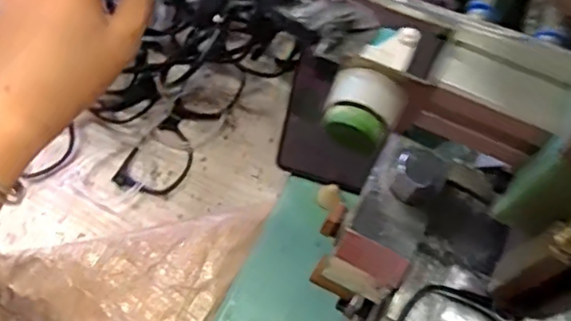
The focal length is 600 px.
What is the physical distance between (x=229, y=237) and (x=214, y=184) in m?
0.051

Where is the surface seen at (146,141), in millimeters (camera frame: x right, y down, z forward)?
(-109, -15, 467)

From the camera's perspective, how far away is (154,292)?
1.328 feet

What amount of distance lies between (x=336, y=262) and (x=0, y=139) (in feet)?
0.589

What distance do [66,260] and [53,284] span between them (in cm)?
1.9

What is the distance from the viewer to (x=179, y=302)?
0.407m

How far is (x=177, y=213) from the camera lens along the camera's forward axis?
0.445 m

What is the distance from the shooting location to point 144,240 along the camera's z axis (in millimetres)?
419

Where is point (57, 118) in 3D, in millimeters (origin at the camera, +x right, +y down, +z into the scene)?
(-119, -22, 312)

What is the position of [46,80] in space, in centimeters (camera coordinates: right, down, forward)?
(-12.1, -4.1, 30.3)

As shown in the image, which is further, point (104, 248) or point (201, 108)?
point (201, 108)

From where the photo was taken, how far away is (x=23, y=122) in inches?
11.89

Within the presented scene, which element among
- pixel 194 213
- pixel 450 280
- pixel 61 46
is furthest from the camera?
pixel 194 213

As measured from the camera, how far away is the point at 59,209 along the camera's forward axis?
1.448 feet

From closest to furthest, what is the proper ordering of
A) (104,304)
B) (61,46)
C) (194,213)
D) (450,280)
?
(450,280) → (61,46) → (104,304) → (194,213)

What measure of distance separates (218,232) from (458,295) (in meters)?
0.220

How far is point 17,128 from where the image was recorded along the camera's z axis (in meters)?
0.302

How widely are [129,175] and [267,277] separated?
140 mm

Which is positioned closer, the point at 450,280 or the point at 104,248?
the point at 450,280

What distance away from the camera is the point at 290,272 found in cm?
38.8

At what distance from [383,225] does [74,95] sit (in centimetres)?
17.3

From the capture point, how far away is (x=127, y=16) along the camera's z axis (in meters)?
0.335

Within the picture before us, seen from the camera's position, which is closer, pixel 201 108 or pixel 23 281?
pixel 23 281
